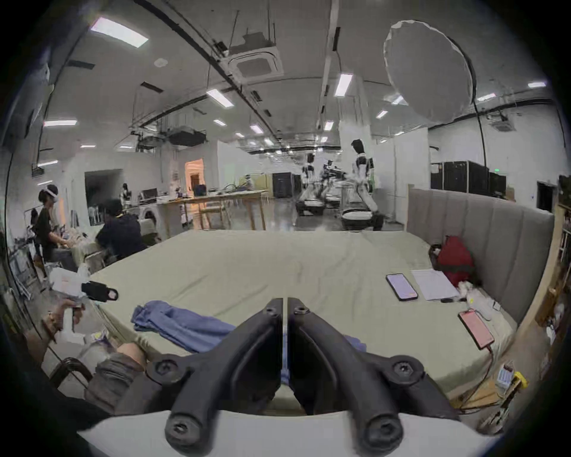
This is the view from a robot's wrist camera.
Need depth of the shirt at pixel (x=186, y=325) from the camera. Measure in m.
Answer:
0.38
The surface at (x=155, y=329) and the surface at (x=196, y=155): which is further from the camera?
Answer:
surface at (x=196, y=155)
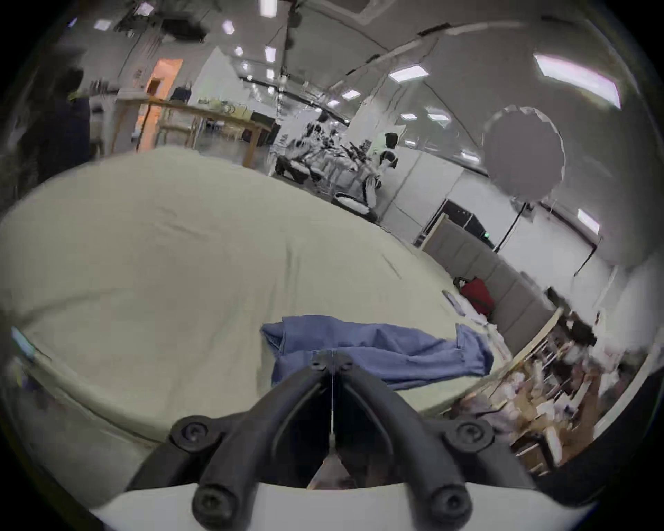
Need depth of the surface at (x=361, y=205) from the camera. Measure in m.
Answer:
2.75
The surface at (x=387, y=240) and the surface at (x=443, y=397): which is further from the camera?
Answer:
surface at (x=387, y=240)
